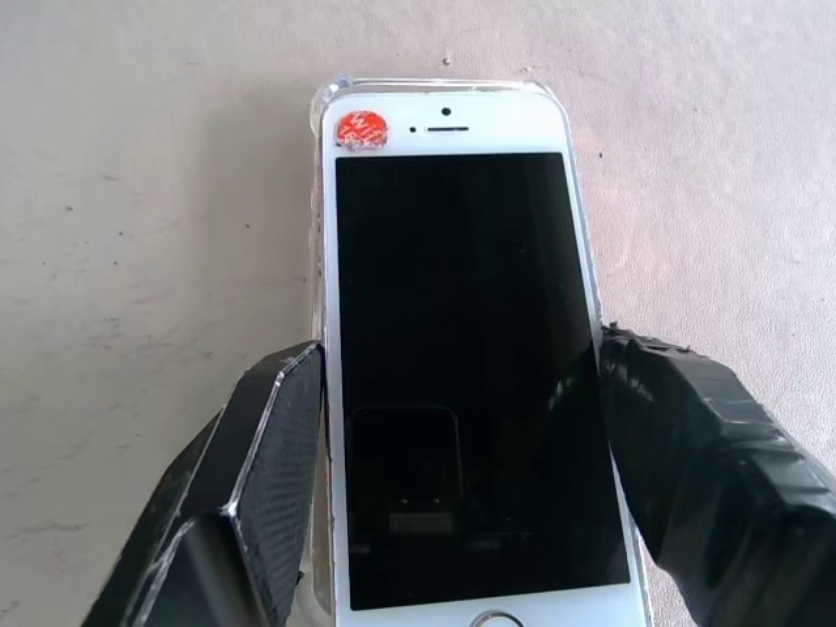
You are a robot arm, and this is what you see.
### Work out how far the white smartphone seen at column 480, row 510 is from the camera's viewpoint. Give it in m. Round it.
0.09 meters

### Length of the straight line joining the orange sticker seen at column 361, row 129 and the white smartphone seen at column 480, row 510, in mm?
84 millimeters

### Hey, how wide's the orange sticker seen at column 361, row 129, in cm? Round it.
1 centimeter

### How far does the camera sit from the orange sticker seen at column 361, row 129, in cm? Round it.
12 centimeters

